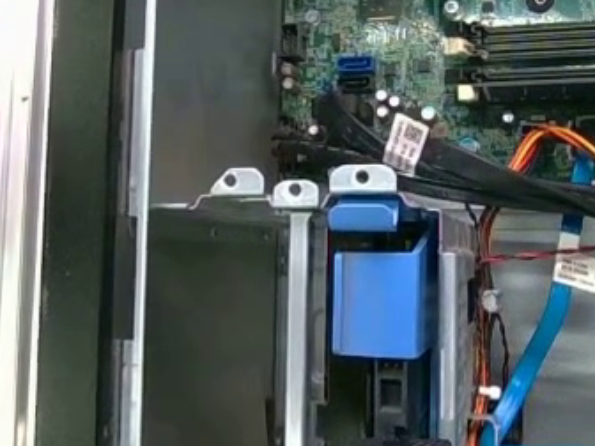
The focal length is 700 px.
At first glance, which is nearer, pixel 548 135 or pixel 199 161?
pixel 199 161

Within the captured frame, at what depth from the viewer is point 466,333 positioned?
0.225 meters

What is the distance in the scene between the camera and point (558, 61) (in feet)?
0.958

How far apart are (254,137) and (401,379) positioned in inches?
5.98

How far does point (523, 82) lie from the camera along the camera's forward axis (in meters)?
0.292

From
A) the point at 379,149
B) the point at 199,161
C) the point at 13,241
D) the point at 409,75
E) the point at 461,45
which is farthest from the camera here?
the point at 13,241

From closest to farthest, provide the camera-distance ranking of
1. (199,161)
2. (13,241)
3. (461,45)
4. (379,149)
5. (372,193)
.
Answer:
(372,193) → (199,161) → (379,149) → (461,45) → (13,241)

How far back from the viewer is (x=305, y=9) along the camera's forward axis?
339 millimetres

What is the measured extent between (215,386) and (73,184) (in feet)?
0.392

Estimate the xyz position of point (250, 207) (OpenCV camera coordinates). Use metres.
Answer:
(-0.013, -0.004, 0.200)

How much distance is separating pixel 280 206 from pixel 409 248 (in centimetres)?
3.6

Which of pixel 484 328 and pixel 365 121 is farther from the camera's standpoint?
pixel 365 121

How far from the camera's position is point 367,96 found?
0.326 m

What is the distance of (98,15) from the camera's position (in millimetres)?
188

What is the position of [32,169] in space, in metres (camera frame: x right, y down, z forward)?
(-0.150, -0.031, 0.411)

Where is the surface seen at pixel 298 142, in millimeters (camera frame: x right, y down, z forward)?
(1, -33, 291)

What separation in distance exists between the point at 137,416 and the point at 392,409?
0.066 metres

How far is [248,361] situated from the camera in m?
0.312

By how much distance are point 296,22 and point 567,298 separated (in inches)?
7.20

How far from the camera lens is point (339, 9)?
0.334 meters

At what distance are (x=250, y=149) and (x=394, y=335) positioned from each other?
5.59 inches

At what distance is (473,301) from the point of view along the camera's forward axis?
24.5cm

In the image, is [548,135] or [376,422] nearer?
[376,422]
